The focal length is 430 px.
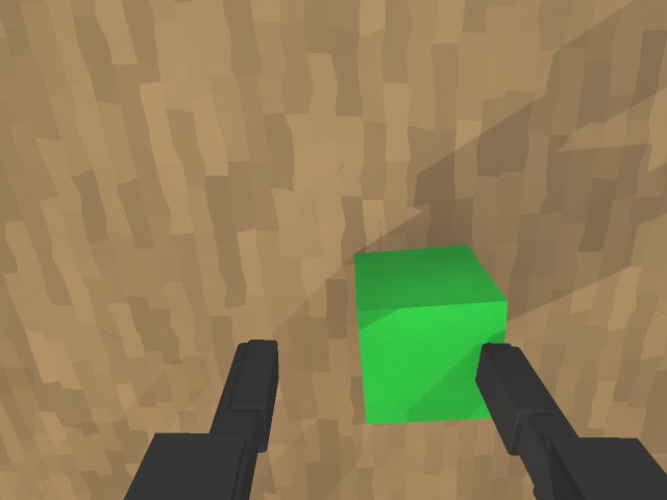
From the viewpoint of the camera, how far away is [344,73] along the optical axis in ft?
0.497

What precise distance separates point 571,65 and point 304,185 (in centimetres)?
10.4

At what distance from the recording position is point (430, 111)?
15.6 cm

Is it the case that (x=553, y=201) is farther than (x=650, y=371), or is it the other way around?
(x=650, y=371)

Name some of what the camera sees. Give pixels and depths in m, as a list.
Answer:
- cube [424, 332]: 0.137 m

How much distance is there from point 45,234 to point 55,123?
0.157ft

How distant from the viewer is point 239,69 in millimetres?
152

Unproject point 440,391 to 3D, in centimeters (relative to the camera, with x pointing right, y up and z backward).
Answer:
(3.7, -4.8, -14.6)

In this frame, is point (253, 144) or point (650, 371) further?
point (650, 371)

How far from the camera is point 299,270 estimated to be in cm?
18.2

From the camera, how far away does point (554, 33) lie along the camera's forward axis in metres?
0.145

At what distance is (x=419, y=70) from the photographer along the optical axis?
0.494 ft

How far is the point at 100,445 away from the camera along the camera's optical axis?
0.224 meters

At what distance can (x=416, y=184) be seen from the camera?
0.166 meters

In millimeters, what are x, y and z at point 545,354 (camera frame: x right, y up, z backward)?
(97, -48, -195)

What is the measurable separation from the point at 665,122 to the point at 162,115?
185 millimetres

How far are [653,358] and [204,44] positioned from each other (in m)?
0.231

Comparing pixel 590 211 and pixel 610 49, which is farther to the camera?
pixel 590 211
